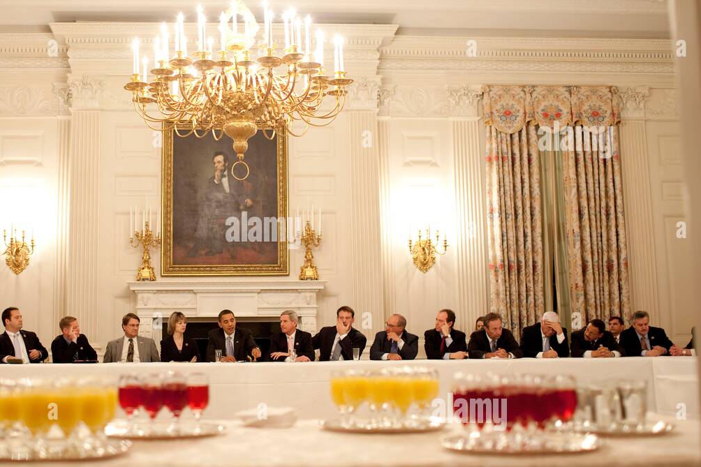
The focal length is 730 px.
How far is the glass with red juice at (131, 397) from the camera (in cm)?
167.0
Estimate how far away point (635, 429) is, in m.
1.580
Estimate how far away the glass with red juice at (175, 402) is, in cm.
168.5
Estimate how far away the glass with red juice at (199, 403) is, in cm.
172.8
